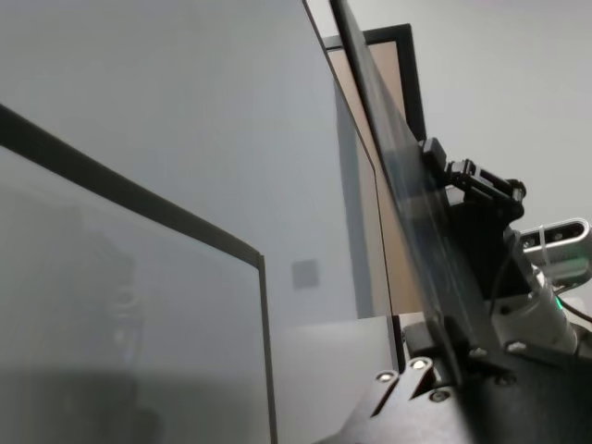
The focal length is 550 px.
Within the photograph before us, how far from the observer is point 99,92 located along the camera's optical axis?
27.7cm

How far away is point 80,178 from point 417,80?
1828 millimetres

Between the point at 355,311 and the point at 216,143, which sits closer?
the point at 216,143

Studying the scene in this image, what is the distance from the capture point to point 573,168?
1.687 meters

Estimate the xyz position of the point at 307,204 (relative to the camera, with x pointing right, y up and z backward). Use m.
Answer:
(0.006, 0.035, -0.697)

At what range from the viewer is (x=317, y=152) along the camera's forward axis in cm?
80.6

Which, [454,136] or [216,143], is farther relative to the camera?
[454,136]

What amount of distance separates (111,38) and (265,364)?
275 mm

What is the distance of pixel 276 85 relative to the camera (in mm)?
627

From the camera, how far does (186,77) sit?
1.259 feet

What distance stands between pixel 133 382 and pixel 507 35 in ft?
6.258

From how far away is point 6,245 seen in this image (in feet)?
0.671

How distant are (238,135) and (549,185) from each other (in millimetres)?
1470

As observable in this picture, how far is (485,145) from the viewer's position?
1807 mm

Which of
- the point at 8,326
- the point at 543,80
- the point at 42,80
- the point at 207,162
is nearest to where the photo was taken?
the point at 8,326

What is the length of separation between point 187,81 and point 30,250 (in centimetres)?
20.3

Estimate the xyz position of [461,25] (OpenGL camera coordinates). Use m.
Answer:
(0.545, 0.714, -1.933)

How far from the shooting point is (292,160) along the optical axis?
652mm

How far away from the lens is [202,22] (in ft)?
1.399

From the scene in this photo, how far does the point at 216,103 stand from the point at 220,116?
0.010 metres

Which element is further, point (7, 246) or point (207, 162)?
point (207, 162)

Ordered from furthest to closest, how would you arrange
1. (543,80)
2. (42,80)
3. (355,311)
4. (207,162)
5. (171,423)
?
(543,80) → (355,311) → (207,162) → (171,423) → (42,80)

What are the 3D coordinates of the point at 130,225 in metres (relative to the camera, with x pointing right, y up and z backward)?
(-0.089, 0.004, -0.287)
